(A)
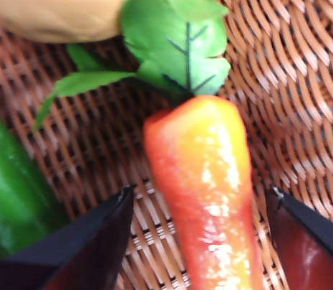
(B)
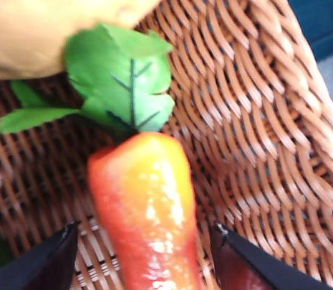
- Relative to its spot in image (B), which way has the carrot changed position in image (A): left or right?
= right
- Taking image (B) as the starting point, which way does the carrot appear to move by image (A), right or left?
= right
